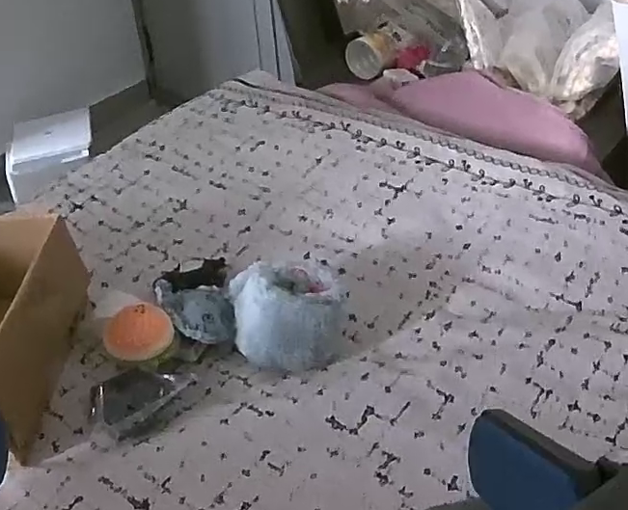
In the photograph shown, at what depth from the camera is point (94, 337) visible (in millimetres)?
592

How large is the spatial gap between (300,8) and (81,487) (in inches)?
29.08

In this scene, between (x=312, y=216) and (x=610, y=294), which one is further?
(x=312, y=216)

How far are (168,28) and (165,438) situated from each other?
5.019ft

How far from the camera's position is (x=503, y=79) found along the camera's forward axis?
2.861 ft

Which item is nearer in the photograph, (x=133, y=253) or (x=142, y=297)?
(x=142, y=297)

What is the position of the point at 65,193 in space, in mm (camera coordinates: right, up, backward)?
(-275, 69, -765)

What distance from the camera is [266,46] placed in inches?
63.49

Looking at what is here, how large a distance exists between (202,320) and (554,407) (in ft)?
0.88

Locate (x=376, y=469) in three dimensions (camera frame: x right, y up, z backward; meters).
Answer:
(0.043, -0.139, -0.455)

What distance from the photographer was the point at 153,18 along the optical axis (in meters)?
1.82

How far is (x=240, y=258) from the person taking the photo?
0.66 meters

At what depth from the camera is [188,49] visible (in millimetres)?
1794

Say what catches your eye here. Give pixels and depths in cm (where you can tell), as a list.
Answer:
- orange plush ball [136,331]: 52.9 cm
- clear packet [139,401]

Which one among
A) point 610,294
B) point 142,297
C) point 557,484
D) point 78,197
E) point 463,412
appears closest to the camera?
point 557,484

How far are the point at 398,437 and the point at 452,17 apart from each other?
66.1 centimetres

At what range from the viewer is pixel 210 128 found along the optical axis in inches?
33.25

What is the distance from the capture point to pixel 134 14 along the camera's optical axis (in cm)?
184.0
